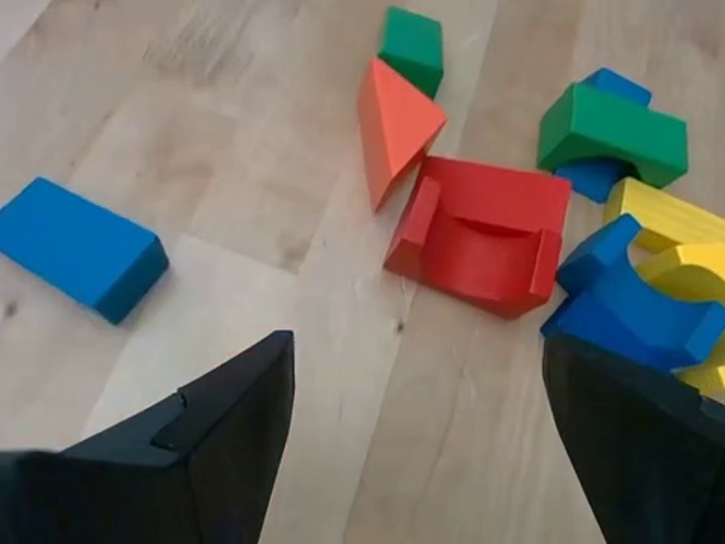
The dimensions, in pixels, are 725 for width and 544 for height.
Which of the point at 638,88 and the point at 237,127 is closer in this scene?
the point at 237,127

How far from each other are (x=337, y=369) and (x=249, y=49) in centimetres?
15.0

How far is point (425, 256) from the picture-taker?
19.5cm

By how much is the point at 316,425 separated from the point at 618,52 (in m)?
0.26

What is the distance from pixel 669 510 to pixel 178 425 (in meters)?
0.07

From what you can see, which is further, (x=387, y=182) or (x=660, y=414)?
(x=387, y=182)

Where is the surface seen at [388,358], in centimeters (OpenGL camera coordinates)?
(1.0, -3.4, -18.9)

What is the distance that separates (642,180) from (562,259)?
0.06m

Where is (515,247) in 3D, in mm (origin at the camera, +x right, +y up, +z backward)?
(62, 10, -196)

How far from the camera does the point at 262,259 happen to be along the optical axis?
0.19 metres

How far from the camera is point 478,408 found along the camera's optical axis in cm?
18.9

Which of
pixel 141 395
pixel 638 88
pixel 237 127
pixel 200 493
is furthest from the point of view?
pixel 638 88

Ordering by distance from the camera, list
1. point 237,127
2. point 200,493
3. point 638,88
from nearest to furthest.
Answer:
point 200,493 → point 237,127 → point 638,88

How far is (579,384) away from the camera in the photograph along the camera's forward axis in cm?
8.9

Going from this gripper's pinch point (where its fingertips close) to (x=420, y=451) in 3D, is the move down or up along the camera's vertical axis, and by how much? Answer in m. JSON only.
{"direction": "down", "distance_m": 0.046}

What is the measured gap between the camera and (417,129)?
0.19m

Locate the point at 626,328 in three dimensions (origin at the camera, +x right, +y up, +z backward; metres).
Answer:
(0.104, -0.022, -0.189)

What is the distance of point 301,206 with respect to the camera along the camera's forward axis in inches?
7.98

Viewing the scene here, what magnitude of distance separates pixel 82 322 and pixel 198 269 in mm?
43

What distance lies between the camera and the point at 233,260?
0.19 m

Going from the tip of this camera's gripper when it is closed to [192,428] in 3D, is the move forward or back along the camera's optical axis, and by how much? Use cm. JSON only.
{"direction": "back", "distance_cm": 4.3}

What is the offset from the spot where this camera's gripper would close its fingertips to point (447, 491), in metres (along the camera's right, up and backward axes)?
(0.018, -0.060, -0.068)

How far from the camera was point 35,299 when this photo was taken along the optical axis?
0.17 m

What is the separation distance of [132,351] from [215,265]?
0.04 meters

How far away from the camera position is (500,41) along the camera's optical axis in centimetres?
25.9

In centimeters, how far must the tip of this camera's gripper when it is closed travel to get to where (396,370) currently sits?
8.1

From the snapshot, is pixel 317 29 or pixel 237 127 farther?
pixel 317 29
